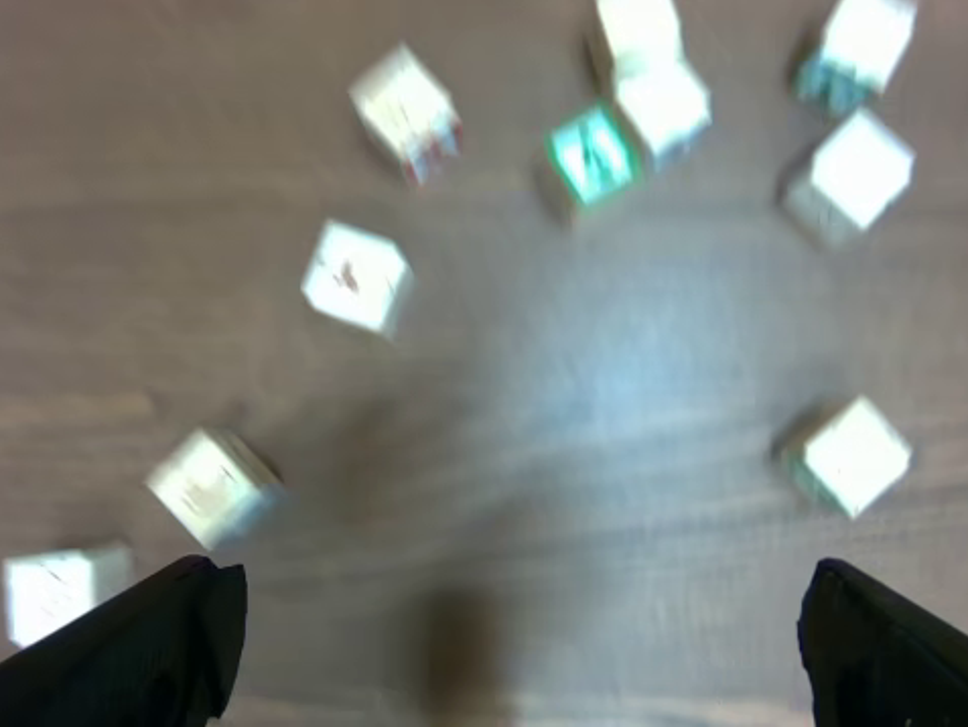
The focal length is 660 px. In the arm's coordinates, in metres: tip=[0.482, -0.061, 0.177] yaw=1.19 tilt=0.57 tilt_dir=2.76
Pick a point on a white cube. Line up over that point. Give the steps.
White cube: at (358, 277)
Going straight down, the gripper lands at: (494, 492)
Offset right in the image ≈ -0.053 m
Offset up in the image ≈ 0.083 m
Image right, in the arm's axes = (cos(yaw), sin(yaw)) = (cos(1.19), sin(1.19)) = (0.372, 0.928)
Image up, in the arm's axes = (-sin(yaw), cos(yaw)) = (-0.928, 0.372)
Move = offset right × image right + offset up × image up = -0.053 × (0.372, 0.928) + 0.083 × (-0.928, 0.372) = (-0.097, -0.018) m
New position = tip + move = (0.482, -0.061) + (-0.097, -0.018) = (0.385, -0.079) m
Length of the move = √((-0.097)² + (-0.018)²) = 0.099 m
Lined up to begin with (within 0.02 m)? 0.099 ≥ 0.02, so no
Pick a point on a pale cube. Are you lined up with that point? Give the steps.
Pale cube: at (214, 482)
Going straight down, the gripper lands at: (494, 492)
Offset right in the image ≈ -0.105 m
Offset up in the image ≈ 0.006 m
Image right, in the arm's axes = (cos(yaw), sin(yaw)) = (cos(1.19), sin(1.19)) = (0.372, 0.928)
Image up, in the arm's axes = (-sin(yaw), cos(yaw)) = (-0.928, 0.372)
Move = offset right × image right + offset up × image up = -0.105 × (0.372, 0.928) + 0.006 × (-0.928, 0.372) = (-0.045, -0.095) m
New position = tip + move = (0.482, -0.061) + (-0.045, -0.095) = (0.437, -0.156) m
Length of the move = √((-0.045)² + (-0.095)²) = 0.105 m
Lined up (within 0.02 m)? 0.105 ≥ 0.02, so no
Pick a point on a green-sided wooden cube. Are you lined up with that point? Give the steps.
Green-sided wooden cube: at (591, 159)
Going straight down, the gripper lands at: (494, 492)
Offset right in the image ≈ 0.036 m
Offset up in the image ≈ 0.129 m
Image right, in the arm's axes = (cos(yaw), sin(yaw)) = (cos(1.19), sin(1.19)) = (0.372, 0.928)
Image up, in the arm's axes = (-sin(yaw), cos(yaw)) = (-0.928, 0.372)
Move = offset right × image right + offset up × image up = 0.036 × (0.372, 0.928) + 0.129 × (-0.928, 0.372) = (-0.106, 0.081) m
New position = tip + move = (0.482, -0.061) + (-0.106, 0.081) = (0.376, 0.020) m
Length of the move = √((-0.106)² + 0.081²) = 0.133 m
Lined up (within 0.02 m)? 0.133 ≥ 0.02, so no
